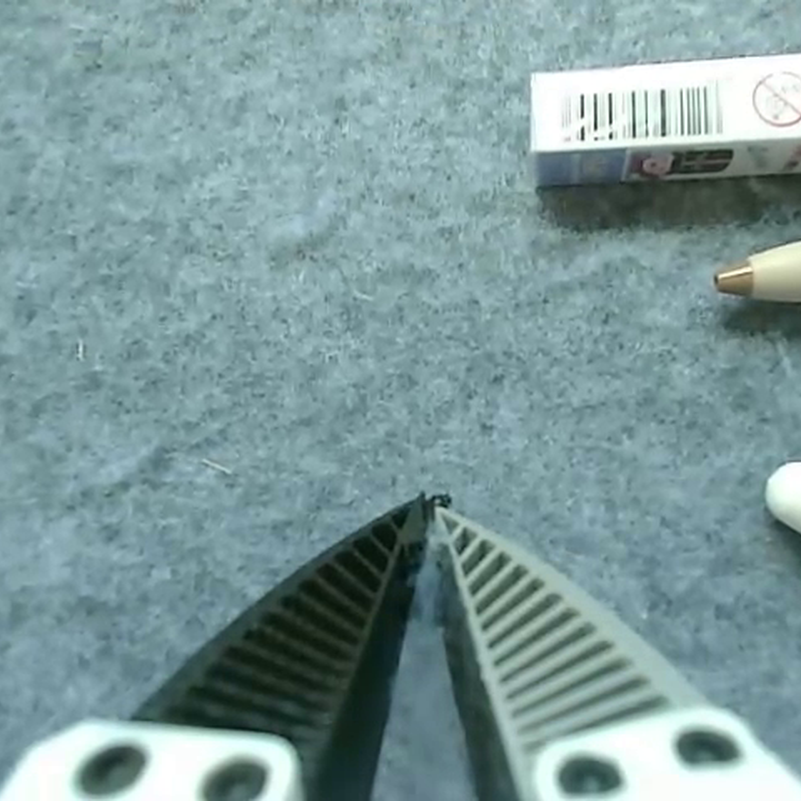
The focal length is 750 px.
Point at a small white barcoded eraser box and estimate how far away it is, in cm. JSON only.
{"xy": [756, 115], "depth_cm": 12.7}
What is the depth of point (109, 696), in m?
0.15
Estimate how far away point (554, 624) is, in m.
0.10
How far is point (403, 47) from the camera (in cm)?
15.7
